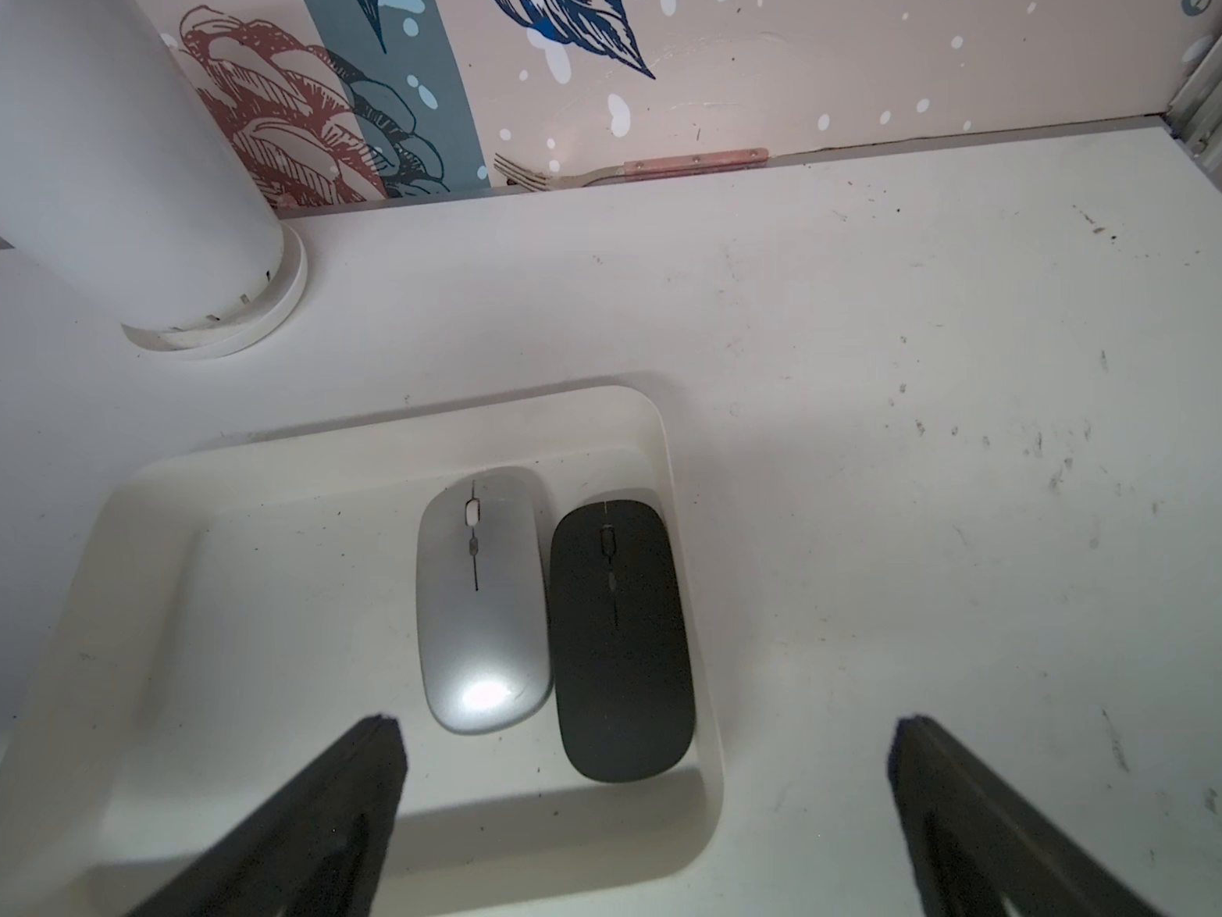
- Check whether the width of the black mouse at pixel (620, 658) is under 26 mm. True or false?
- False.
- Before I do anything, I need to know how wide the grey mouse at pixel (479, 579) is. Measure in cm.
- 5.7 cm.
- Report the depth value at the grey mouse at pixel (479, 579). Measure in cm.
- 23.4 cm.
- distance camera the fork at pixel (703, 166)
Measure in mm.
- 435 mm.
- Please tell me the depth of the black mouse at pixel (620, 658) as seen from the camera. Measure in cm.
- 22.1 cm.
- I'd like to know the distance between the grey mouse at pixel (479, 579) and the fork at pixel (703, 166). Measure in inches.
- 14.1 in.
